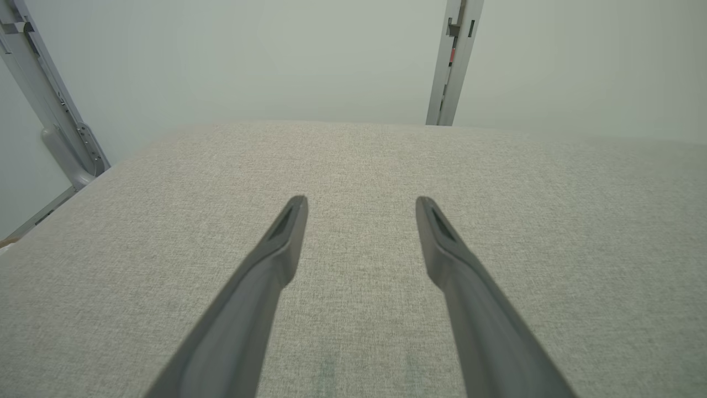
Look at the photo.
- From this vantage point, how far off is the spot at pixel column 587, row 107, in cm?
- 70.8cm
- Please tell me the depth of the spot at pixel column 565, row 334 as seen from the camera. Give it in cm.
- 17.0cm
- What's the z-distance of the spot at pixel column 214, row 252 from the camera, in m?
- 0.214m
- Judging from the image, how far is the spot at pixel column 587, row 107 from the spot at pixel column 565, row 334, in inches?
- 31.2in
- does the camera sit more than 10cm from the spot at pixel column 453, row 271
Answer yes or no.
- no
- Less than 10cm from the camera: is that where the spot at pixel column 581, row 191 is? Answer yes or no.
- no
